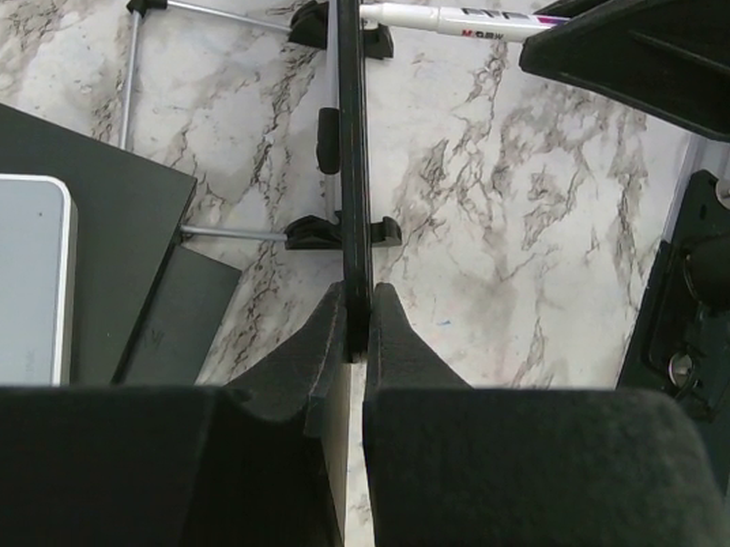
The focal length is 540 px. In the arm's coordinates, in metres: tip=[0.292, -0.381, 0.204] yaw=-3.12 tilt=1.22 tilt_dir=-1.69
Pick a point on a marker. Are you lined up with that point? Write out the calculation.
Marker: pixel (470, 23)
Where the gripper would land if it went straight down: (264, 353)
Gap right in the picture: about 0.038 m
Gap up in the picture: about 0.101 m
Picture right, in the arm's axes = (cos(yaw), sin(yaw)) = (cos(-3.12), sin(-3.12)) = (-1.000, -0.022)
Picture up, in the arm's axes = (-sin(yaw), cos(yaw)) = (0.022, -1.000)
Move = gap right * picture right + gap up * picture up = 0.038 * (-1.000, -0.022) + 0.101 * (0.022, -1.000) = (-0.036, -0.102) m
Goal = tip + move = (0.292, -0.381) + (-0.036, -0.102) = (0.256, -0.483) m
Distance to move = sqrt((-0.036)^2 + (-0.102)^2) = 0.108 m
Lined up (within 0.02 m)? 0.108 >= 0.02, so no
